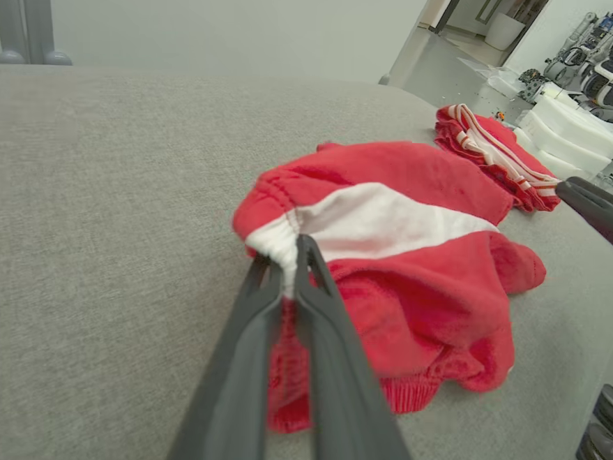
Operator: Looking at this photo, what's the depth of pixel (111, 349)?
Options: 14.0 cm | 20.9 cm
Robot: 14.0 cm
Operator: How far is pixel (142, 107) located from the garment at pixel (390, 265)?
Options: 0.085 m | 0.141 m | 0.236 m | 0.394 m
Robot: 0.236 m
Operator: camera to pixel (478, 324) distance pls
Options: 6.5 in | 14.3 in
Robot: 6.5 in
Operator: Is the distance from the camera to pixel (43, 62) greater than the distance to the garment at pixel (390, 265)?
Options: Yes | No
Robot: Yes
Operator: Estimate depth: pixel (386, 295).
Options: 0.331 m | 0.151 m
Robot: 0.151 m
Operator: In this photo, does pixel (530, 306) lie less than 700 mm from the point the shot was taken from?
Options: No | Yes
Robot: Yes
